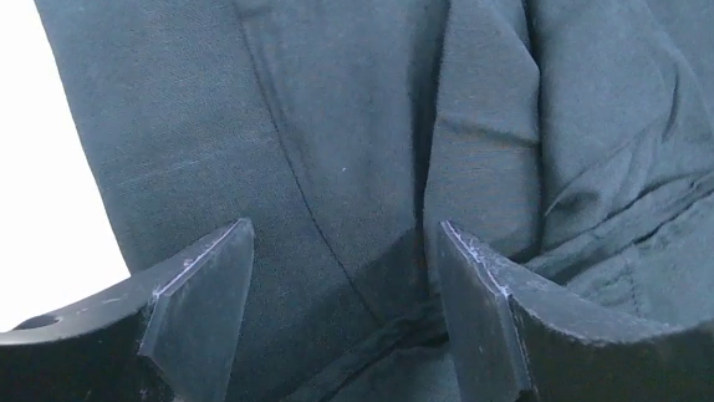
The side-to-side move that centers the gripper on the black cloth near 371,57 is 0.9 cm to the right.
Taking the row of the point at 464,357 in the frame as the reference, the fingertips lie above it.
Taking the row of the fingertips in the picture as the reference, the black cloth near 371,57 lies above it.
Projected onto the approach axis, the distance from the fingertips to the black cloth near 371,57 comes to 5.3 cm.
